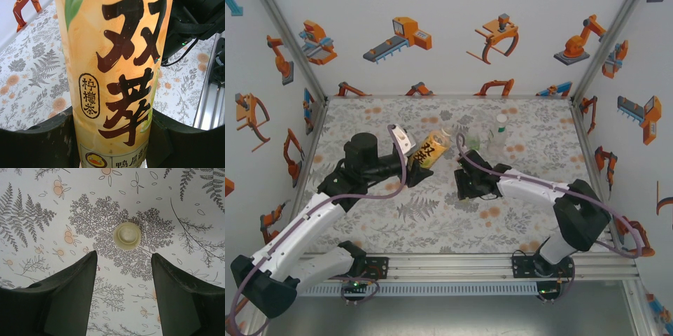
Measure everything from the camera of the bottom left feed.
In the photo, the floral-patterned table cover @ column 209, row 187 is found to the right of the gripper.
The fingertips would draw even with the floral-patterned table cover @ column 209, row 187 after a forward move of 5.3 cm.
